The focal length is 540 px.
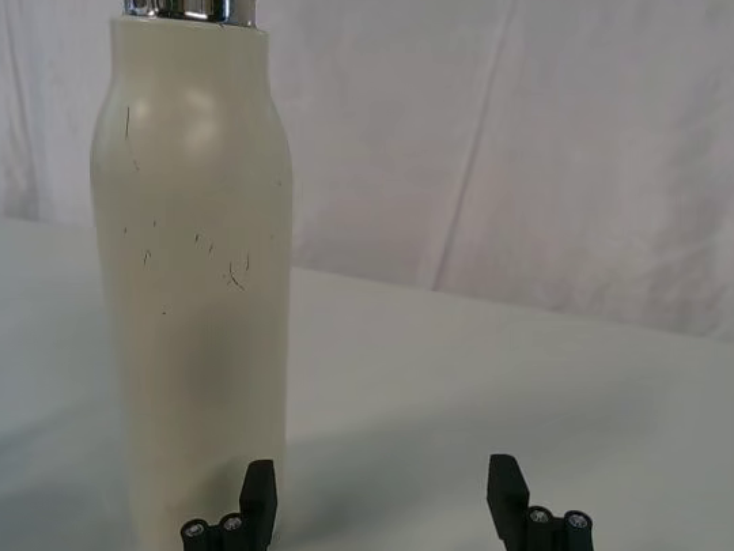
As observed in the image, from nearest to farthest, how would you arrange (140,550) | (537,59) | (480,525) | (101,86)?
(140,550) < (480,525) < (537,59) < (101,86)

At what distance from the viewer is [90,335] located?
1.285ft

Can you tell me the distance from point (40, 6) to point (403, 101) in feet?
1.38

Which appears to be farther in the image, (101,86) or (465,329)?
(101,86)

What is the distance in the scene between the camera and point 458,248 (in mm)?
548

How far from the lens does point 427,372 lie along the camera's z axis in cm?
38.2

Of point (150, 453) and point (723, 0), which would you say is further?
point (723, 0)

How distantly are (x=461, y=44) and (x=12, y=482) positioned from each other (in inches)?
18.43

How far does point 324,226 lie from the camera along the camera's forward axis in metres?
0.58

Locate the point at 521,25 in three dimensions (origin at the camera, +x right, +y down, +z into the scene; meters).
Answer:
(0.135, -0.218, 0.477)

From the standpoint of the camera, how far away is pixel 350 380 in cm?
36.4

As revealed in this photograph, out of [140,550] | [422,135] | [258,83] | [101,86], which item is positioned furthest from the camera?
[101,86]

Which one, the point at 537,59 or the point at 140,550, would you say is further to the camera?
the point at 537,59

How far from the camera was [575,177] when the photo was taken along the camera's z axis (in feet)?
1.65

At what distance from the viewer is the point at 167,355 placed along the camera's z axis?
6.85 inches

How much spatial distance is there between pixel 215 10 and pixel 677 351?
1.454 ft

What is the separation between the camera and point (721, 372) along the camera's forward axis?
0.42 metres

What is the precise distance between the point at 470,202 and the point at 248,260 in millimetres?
390

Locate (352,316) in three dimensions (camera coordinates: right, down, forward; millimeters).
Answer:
(-12, 35, 461)

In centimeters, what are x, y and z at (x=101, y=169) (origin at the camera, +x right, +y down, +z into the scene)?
(-7.9, -3.1, 15.9)

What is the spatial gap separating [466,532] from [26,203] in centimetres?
68.8

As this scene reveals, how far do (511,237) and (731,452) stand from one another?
0.886 ft

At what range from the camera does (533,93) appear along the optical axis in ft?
1.61
